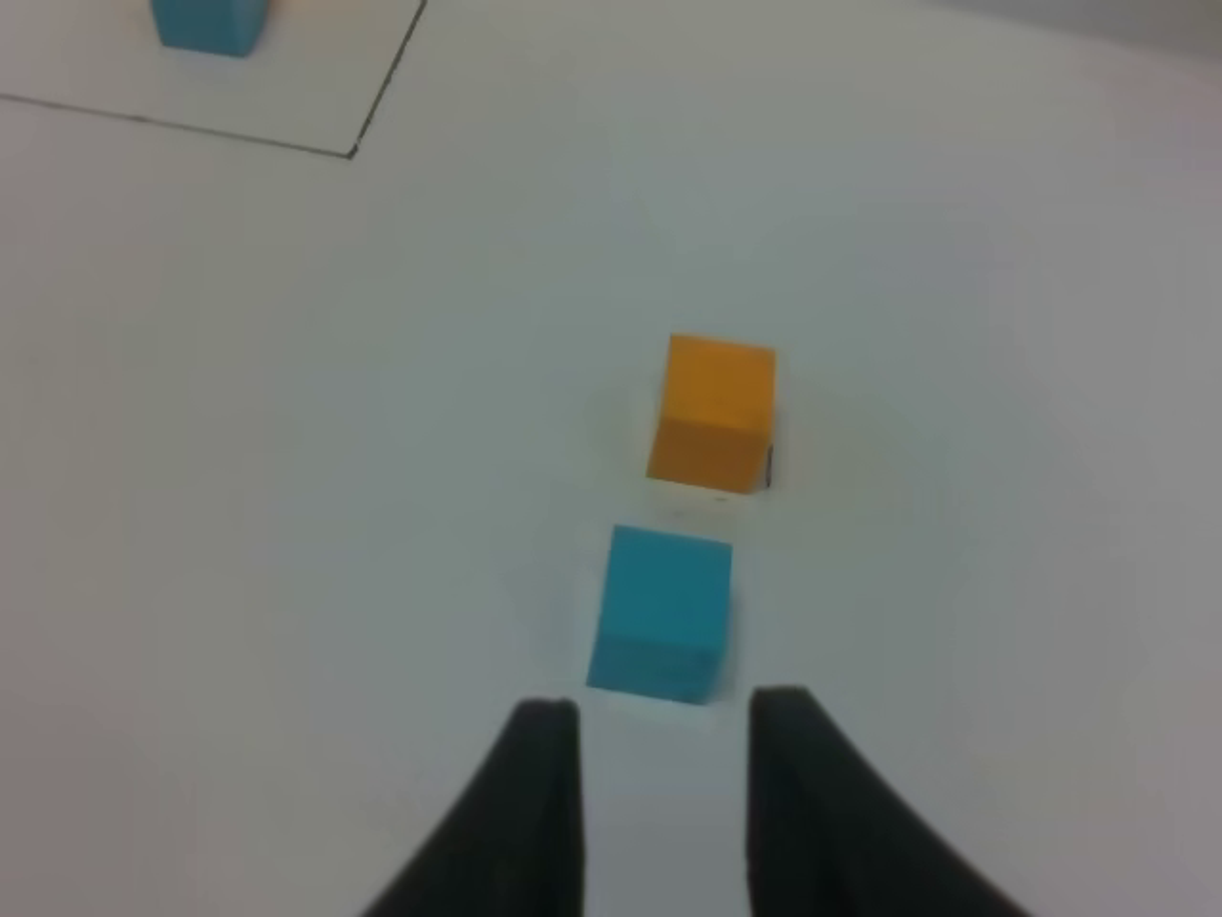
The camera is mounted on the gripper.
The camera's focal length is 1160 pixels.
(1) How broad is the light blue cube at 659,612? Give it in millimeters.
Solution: 41 mm.
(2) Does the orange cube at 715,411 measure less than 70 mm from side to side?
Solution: Yes.
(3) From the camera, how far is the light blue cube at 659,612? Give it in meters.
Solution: 0.361 m.
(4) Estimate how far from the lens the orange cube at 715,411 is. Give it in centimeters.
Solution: 41.0 cm.
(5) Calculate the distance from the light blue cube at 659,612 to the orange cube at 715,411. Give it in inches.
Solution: 3.3 in.
